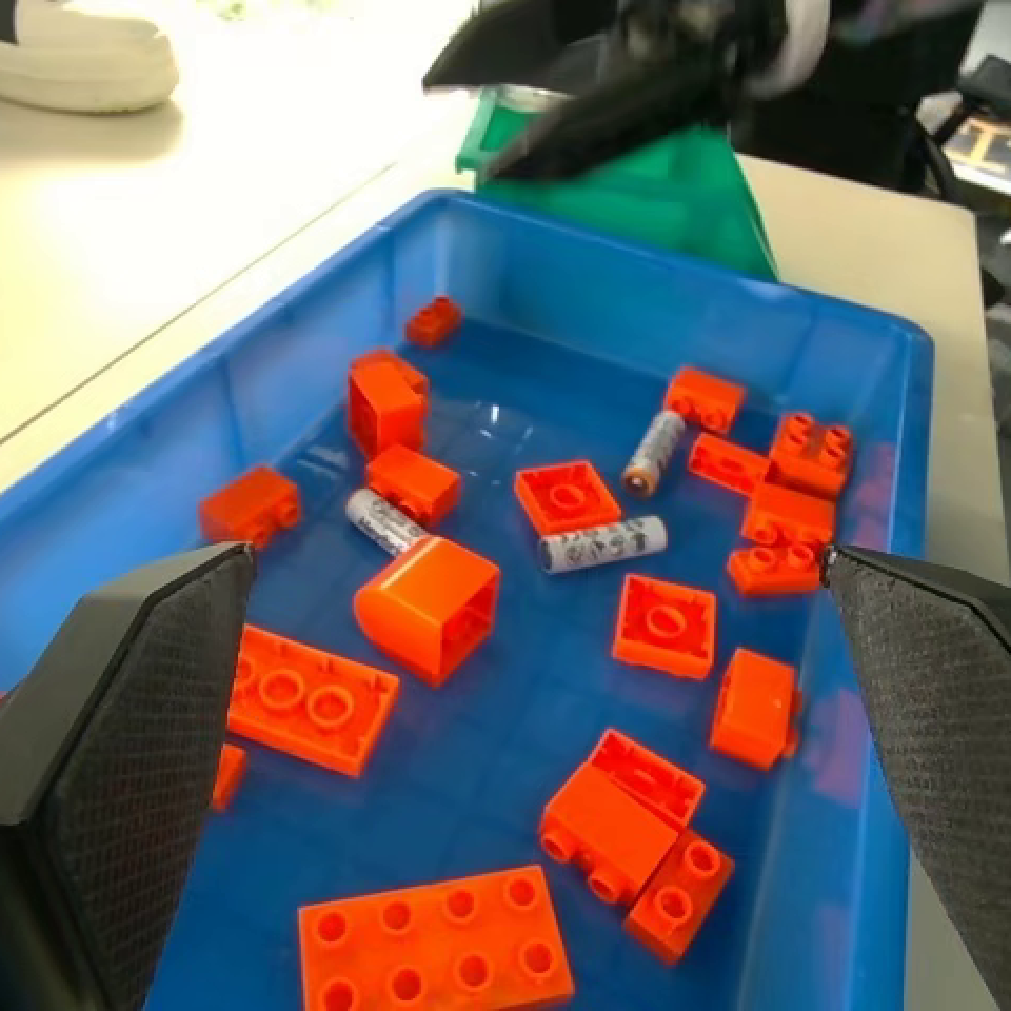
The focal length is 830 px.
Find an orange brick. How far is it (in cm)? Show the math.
Location: (468, 942)
Opposite edges: (303, 978), (558, 932)
Size in pixels = sqrt((558 - 303)**2 + (978 - 932)**2) = 259 px
Real size ~ 5.7 cm
Distance = focal length * real size / size in pixels = 830 * 5.7 / 259 = 18.3 cm
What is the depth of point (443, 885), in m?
0.194
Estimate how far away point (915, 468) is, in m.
0.262
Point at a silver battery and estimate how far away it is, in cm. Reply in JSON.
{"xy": [369, 510], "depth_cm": 28.0}
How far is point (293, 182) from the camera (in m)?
0.512
